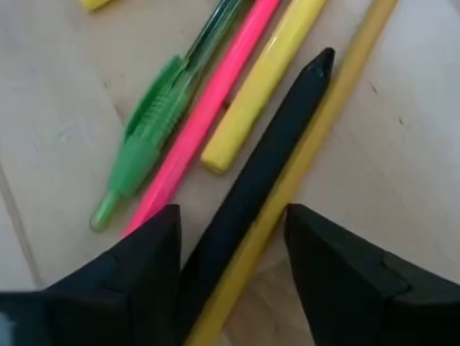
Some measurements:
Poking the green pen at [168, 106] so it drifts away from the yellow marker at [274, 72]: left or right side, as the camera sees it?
Right.
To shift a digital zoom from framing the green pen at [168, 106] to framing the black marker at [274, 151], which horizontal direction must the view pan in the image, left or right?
Right.
